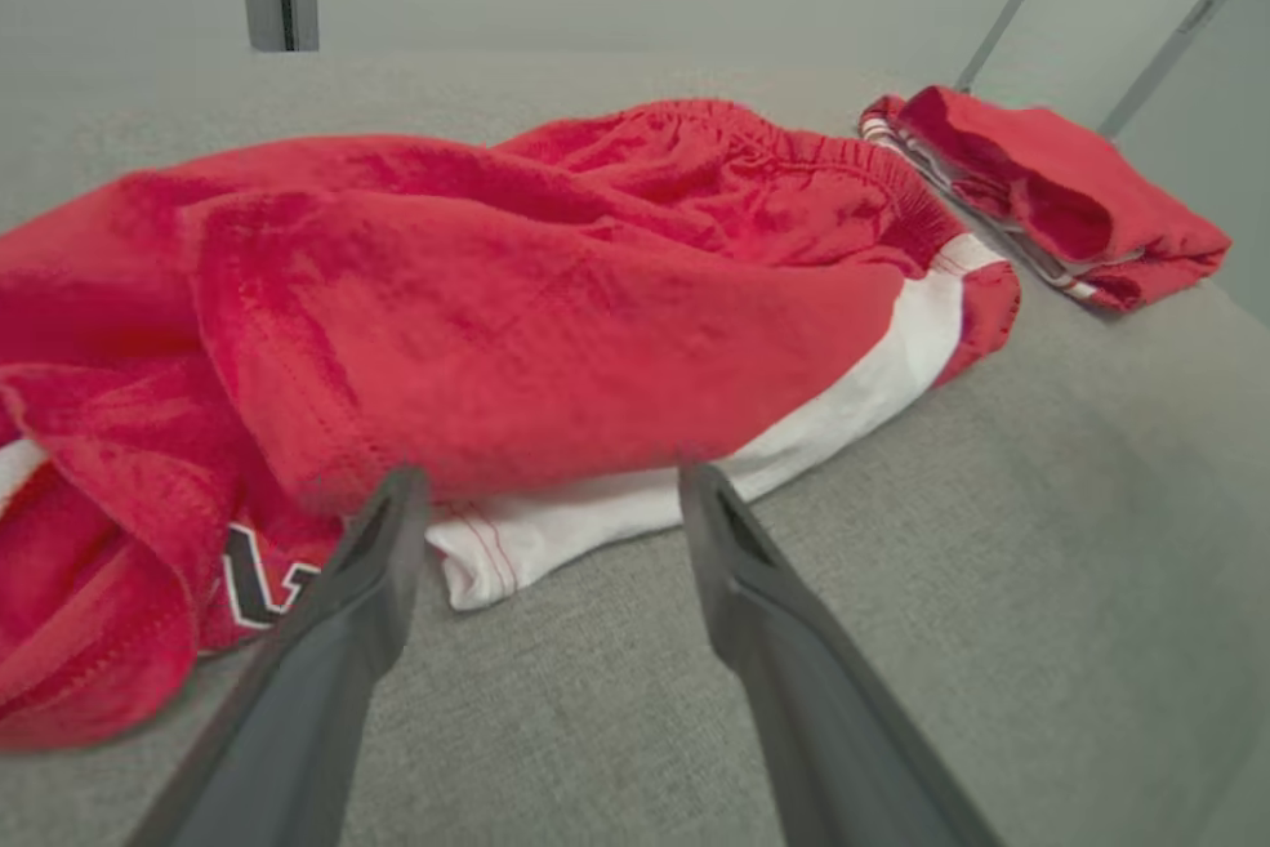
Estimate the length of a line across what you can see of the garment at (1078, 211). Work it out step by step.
Real span ~ 17.6 cm
Edges: (923, 90), (1179, 290)
Span in pixels = sqrt((1179 - 923)**2 + (290 - 90)**2) = 325 px
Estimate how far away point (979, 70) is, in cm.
105.3
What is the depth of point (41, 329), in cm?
14.0
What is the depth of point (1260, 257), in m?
0.871
